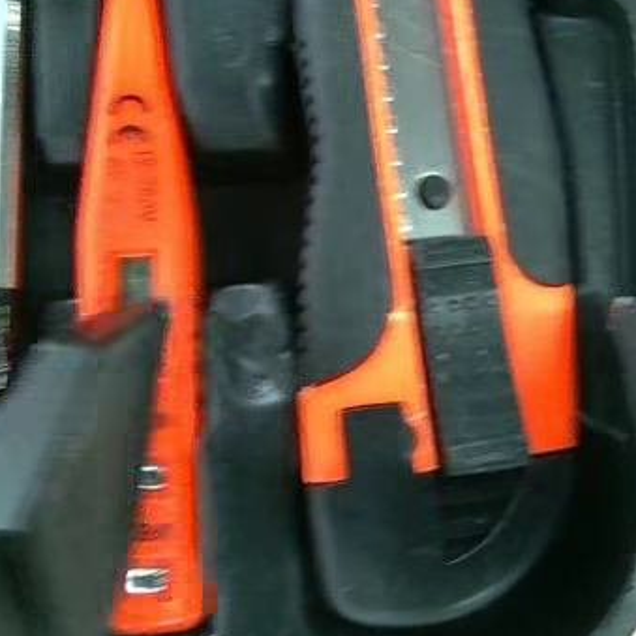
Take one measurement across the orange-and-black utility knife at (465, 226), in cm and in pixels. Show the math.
Real size ~ 3.7 cm
Edge pixels: (309, 230), (567, 224)
Apparent size = sqrt((567 - 309)**2 + (230 - 224)**2) = 258 px
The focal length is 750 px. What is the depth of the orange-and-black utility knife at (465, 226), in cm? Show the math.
Distance from the camera = focal length * real size / apparent size = 750 * 3.7 / 258 = 10.8 cm
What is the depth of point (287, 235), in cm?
12.5
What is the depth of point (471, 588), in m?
0.10
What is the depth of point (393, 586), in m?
0.10
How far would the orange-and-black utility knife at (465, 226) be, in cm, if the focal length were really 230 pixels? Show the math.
Distance from the camera = focal length * real size / apparent size = 230 * 3.7 / 258 = 3.3 cm
